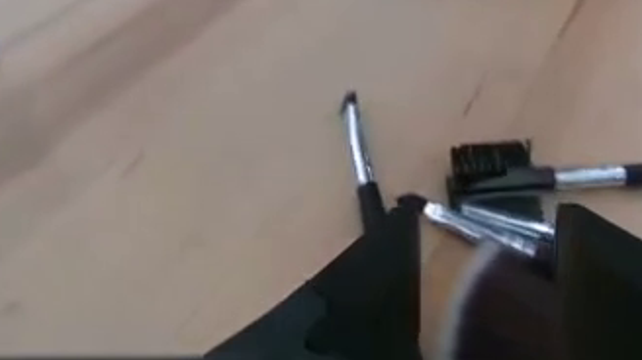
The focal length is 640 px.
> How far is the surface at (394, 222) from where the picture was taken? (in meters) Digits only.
0.097
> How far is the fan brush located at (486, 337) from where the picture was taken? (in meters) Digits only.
0.143
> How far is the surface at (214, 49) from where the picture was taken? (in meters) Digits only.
0.218
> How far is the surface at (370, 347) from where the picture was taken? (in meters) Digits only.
0.066
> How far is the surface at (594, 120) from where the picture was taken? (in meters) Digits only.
0.186
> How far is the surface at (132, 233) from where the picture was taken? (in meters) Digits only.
0.169
